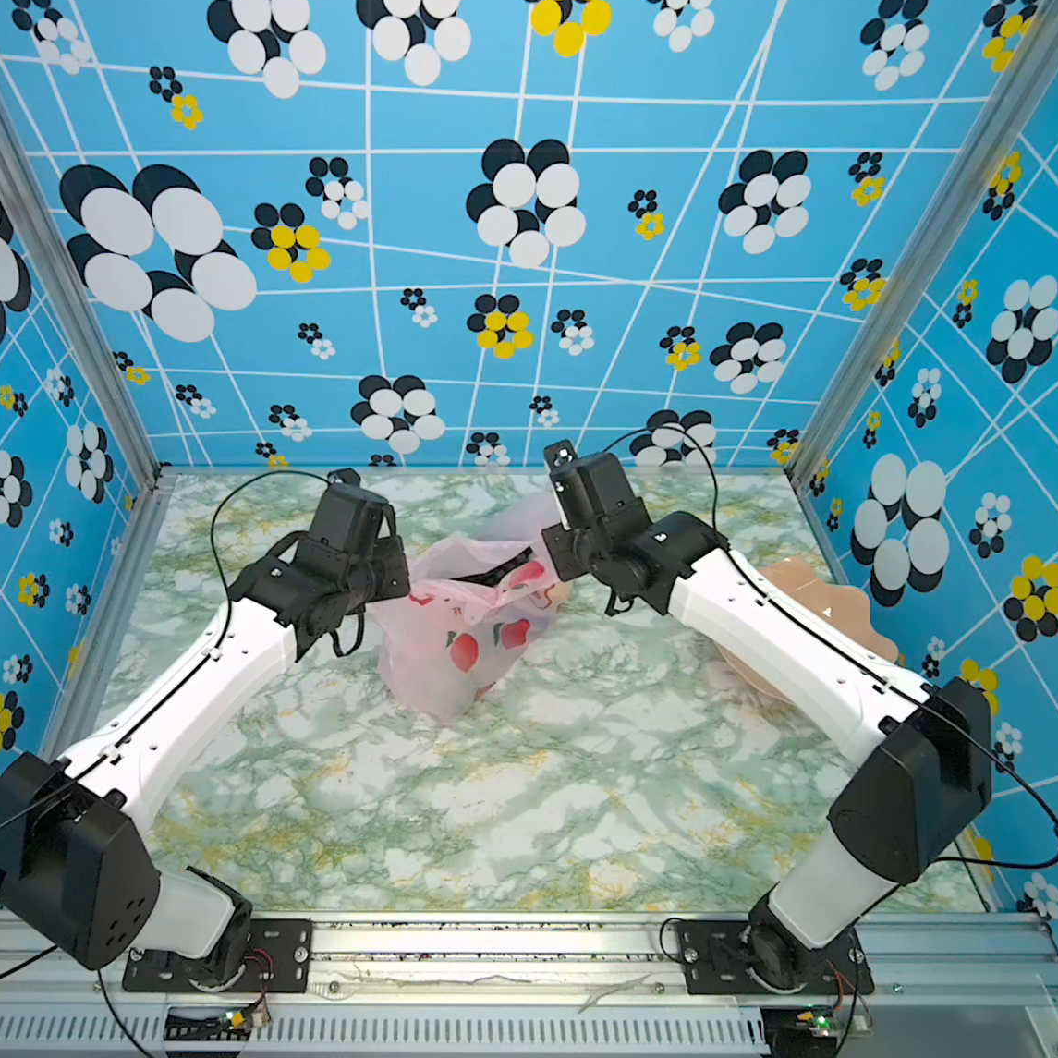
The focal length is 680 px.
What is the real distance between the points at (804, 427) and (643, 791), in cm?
71.6
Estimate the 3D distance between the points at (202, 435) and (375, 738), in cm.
64.0
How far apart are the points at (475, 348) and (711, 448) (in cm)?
48.1
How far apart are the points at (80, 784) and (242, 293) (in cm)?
77.2
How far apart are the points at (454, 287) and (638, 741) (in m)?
0.689
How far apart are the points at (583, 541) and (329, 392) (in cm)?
60.6
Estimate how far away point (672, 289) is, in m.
0.995
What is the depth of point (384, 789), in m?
0.872
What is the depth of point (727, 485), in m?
1.212
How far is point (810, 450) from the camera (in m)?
1.192
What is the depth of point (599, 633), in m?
1.007
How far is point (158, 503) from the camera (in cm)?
120.7
